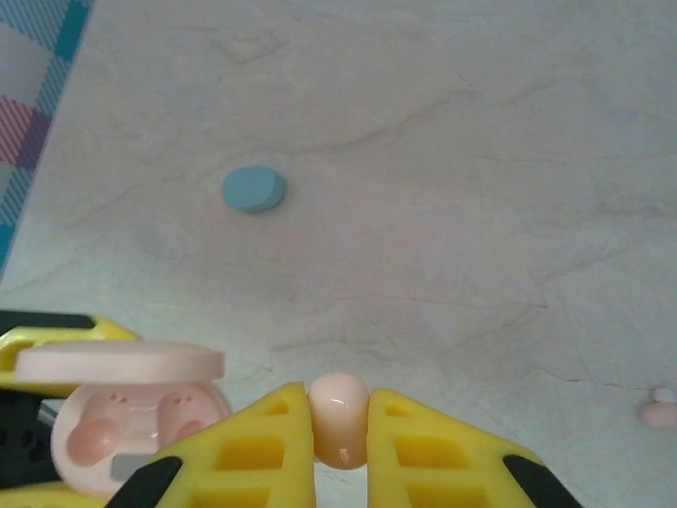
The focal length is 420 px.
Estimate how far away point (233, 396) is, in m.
0.39
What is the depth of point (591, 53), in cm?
31.8
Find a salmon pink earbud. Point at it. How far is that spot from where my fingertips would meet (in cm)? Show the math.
Where the fingertips would meet: pixel (340, 412), depth ≈ 9.3 cm
Salmon pink earbud: pixel (339, 415), depth ≈ 8.2 cm
Ahead = object depth − fingertip depth = 8.2 − 9.3 = -1.1 cm
Right of the fingertips ≈ 0.0 cm
Down from the fingertips ≈ -0.4 cm
Straight-line distance = √(ahead² + right² + down²) = √((-1.1)² + 0.0² + (-0.4)²) = 1.2 cm
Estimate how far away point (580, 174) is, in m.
0.31
